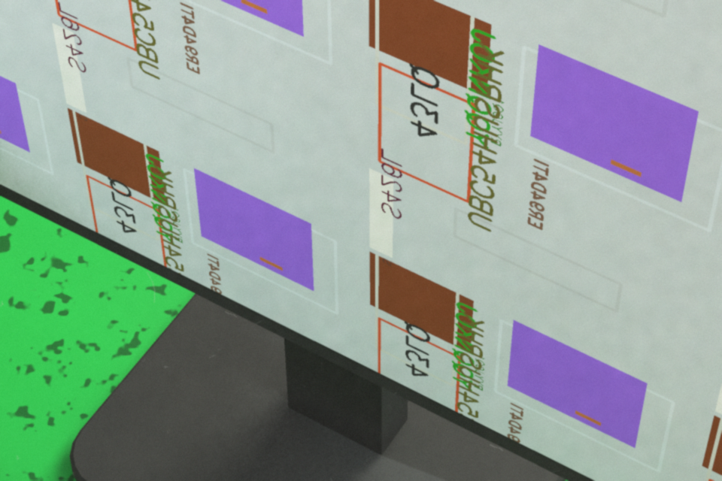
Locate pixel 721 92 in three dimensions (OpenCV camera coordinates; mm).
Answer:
(119, -49, 644)

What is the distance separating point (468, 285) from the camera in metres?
0.802

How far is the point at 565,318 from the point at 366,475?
210mm

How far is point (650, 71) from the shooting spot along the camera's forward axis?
656 mm

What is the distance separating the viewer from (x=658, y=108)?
26.23 inches

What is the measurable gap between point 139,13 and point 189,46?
0.025 m

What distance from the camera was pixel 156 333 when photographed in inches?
40.29

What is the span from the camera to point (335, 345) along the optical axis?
0.893m

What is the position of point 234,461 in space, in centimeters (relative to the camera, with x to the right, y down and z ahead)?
(-6.3, 10.9, 96.1)

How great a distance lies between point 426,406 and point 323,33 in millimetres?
220

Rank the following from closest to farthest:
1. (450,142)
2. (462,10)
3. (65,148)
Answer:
(462,10) < (450,142) < (65,148)

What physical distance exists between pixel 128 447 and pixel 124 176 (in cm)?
15.2

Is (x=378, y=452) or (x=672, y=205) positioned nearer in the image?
(x=672, y=205)

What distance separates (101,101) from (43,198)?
106 millimetres

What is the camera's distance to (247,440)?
96.9cm

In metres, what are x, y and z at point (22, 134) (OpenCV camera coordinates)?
(-0.160, -0.050, 0.917)

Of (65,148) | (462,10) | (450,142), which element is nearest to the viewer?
(462,10)

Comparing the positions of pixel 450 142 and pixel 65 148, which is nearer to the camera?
pixel 450 142

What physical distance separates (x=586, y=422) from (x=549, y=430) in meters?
0.025

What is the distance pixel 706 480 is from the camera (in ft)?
2.641

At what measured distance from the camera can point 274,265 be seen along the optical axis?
874mm

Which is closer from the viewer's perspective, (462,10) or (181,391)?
(462,10)

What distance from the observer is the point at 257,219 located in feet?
2.806
